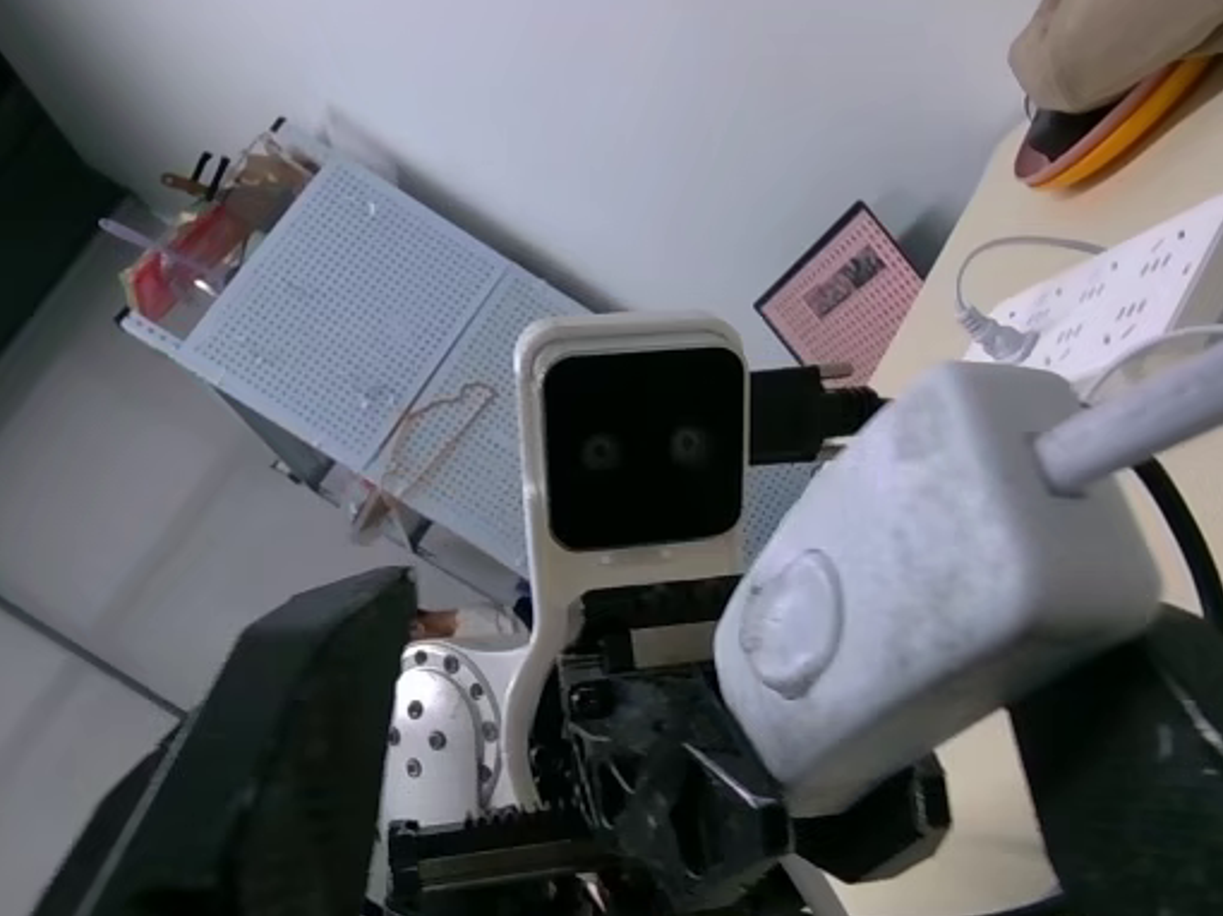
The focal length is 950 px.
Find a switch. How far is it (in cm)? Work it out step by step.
Location: (922, 579)
Edges: (842, 453), (996, 708)
Apparent span = sqrt((996 - 842)^2 + (708 - 453)^2) = 298 px
Actual span ≈ 2.4 cm
Distance from the camera = focal length * actual span / apparent span = 950 * 2.4 / 298 = 7.7 cm
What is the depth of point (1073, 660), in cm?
7.2
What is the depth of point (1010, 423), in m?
0.07
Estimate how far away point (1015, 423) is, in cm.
6.8
